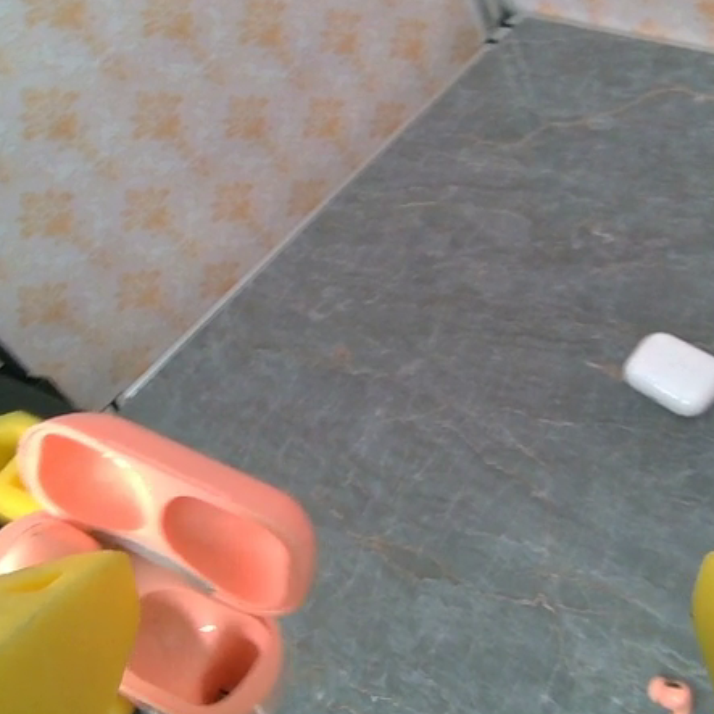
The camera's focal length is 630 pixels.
Operator: As the wrist camera sees it, which direction, left or right, brings the gripper toward contact with the pink earbud located at (x=669, y=693)?
Robot: right
Operator: If this photo were cut into a left photo and a right photo, which one, left or right, would the salmon-pink charging case located at (x=221, y=545) mostly be missing from?
Robot: right
Operator: Suppose the arm on whichever side of the frame is closer handles the salmon-pink charging case located at (x=221, y=545). Is that the right-side arm?
Robot: no
